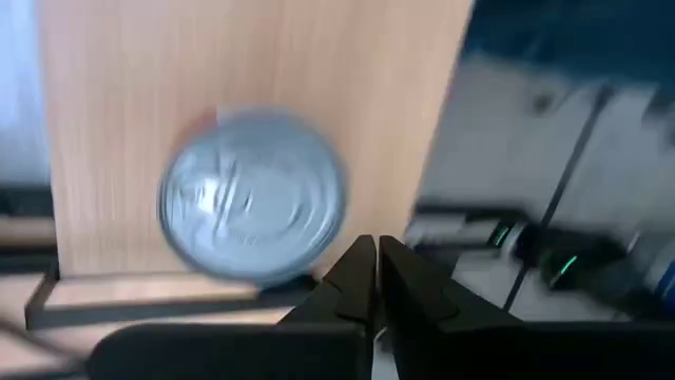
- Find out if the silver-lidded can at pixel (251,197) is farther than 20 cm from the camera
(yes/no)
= no
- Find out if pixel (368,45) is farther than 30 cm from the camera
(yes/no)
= no
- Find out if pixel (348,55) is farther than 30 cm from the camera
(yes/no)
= no
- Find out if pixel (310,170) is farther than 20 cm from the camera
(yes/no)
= no
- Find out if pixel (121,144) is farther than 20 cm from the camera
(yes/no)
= no
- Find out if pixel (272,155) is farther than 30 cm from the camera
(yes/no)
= no
